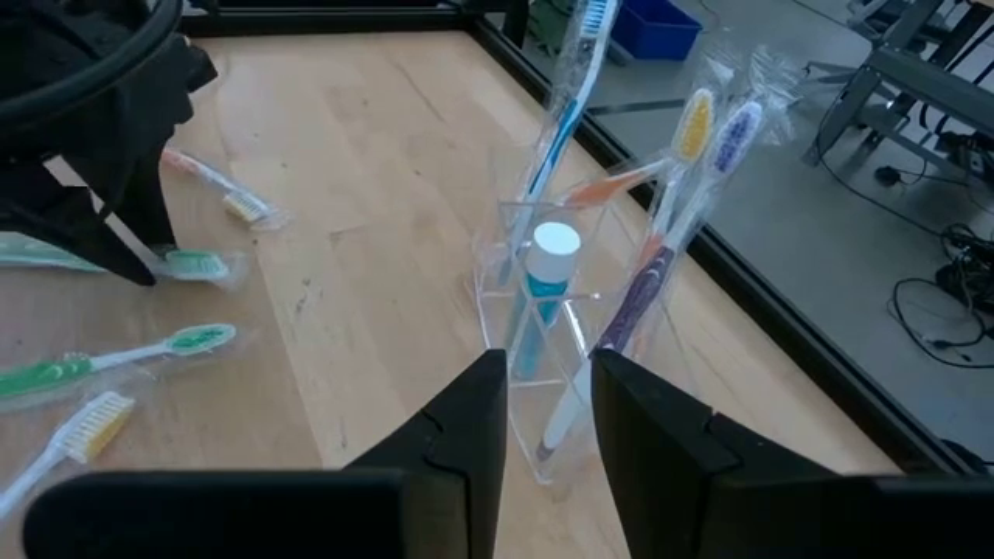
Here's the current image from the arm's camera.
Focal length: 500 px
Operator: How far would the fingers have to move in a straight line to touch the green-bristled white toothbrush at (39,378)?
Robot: 26.3 cm
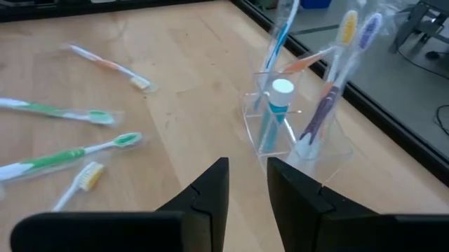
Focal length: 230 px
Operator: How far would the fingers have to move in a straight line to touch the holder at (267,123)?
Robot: 15.0 cm
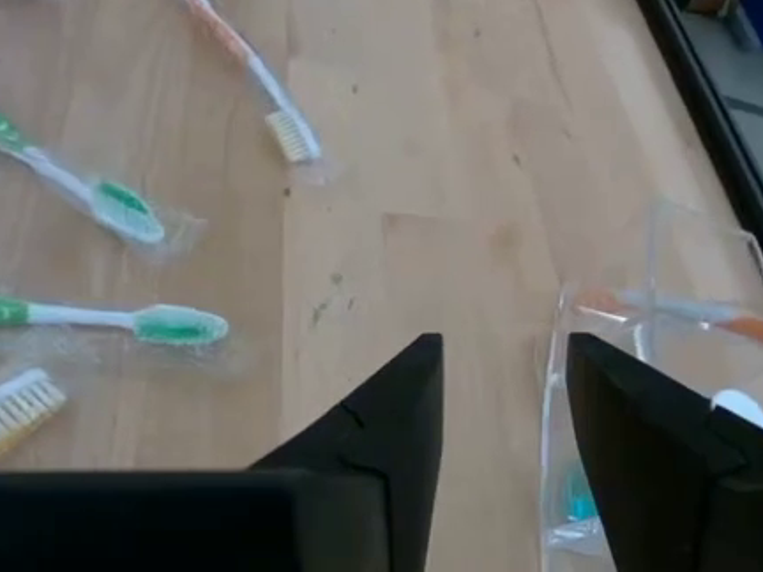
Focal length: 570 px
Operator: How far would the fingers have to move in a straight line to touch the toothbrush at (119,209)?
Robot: 18.2 cm
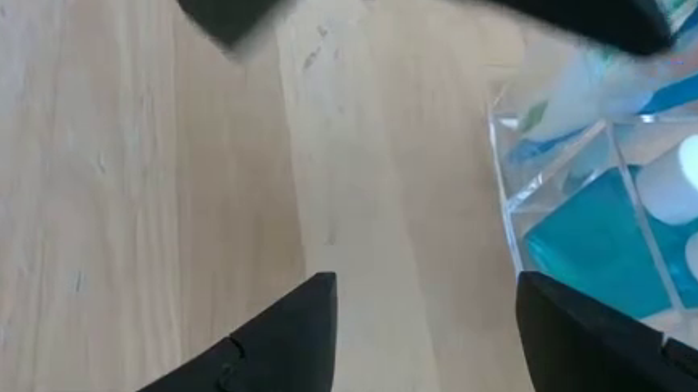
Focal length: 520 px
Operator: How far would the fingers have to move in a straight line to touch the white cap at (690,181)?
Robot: 9.5 cm
